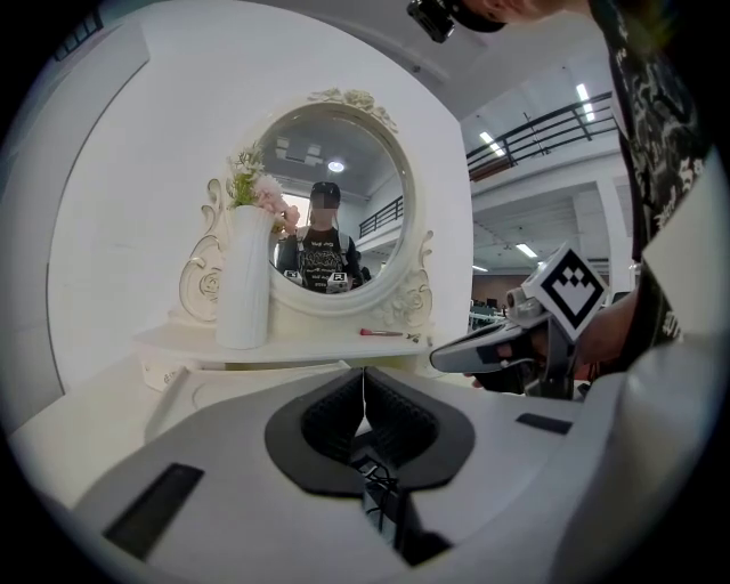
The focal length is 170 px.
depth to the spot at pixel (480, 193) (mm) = 2145
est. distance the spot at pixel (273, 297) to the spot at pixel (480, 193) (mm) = 3077
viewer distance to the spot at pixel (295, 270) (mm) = 417
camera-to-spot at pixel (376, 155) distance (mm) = 483
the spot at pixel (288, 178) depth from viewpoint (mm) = 396
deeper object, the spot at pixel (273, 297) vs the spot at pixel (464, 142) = spot at pixel (464, 142)
